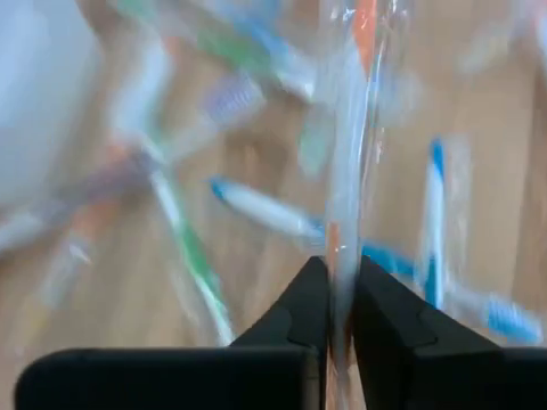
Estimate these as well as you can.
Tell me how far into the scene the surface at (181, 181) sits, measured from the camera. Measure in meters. I'd say 0.219 m.
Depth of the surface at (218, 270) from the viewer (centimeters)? 20.5 cm, roughly.
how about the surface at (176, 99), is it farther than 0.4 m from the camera No
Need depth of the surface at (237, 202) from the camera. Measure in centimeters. It's about 21.0 cm away.
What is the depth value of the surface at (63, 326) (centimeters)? Estimated at 20.8 cm.
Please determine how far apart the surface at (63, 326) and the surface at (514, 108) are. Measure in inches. Just about 11.4 in.
